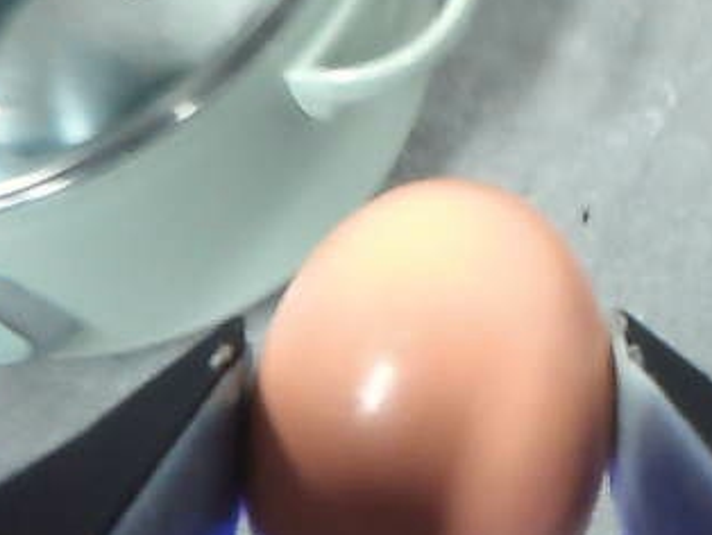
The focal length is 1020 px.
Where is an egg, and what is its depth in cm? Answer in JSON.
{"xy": [434, 404], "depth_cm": 10.2}
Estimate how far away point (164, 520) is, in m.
0.093
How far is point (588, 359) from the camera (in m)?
0.113
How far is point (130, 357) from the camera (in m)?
0.371
